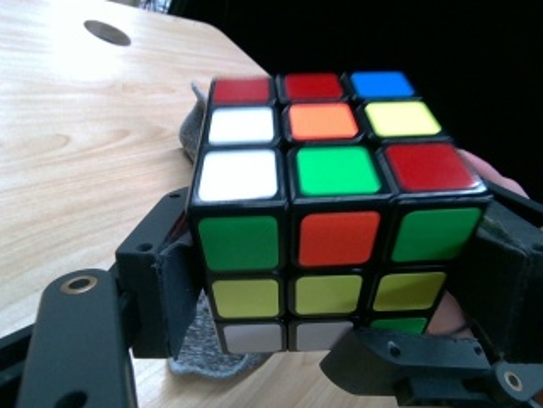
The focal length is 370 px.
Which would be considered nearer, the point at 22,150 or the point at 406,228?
the point at 406,228

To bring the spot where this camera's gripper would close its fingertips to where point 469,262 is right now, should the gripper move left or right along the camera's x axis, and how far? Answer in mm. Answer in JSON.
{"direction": "right", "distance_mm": 28}

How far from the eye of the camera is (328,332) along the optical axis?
9.0 cm

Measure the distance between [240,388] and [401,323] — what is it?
0.450ft

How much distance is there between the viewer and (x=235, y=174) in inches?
2.90

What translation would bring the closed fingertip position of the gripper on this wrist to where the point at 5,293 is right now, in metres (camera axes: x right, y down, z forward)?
(-0.137, 0.039, 0.062)

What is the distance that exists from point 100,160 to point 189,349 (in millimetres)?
150

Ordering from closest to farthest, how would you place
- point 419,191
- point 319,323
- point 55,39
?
1. point 419,191
2. point 319,323
3. point 55,39

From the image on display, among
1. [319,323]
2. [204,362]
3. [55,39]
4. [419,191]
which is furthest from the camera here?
[55,39]

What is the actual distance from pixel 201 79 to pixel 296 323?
41.5 cm

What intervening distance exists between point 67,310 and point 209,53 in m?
0.517

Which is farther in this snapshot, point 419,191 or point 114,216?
point 114,216

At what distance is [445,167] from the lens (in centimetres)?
7.2

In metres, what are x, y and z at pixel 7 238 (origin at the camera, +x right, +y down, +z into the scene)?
(-0.135, 0.018, 0.192)

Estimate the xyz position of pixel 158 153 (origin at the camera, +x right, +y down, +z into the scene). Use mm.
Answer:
(-92, -41, 304)

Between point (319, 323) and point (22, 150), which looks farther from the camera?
point (22, 150)

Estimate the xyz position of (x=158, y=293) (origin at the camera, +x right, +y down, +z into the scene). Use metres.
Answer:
(-0.022, 0.018, 0.073)

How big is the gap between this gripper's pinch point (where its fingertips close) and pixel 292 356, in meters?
0.150

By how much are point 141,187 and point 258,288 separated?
208 mm

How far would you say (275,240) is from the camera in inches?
2.87

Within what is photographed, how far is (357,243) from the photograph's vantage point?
0.074 m

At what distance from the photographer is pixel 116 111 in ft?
1.042

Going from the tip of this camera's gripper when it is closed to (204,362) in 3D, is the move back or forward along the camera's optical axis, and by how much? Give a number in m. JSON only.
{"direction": "forward", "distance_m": 0.080}

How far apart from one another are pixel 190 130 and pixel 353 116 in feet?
0.809

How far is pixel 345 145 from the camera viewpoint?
79 millimetres

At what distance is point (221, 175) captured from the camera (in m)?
0.073

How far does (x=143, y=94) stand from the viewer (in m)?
0.359
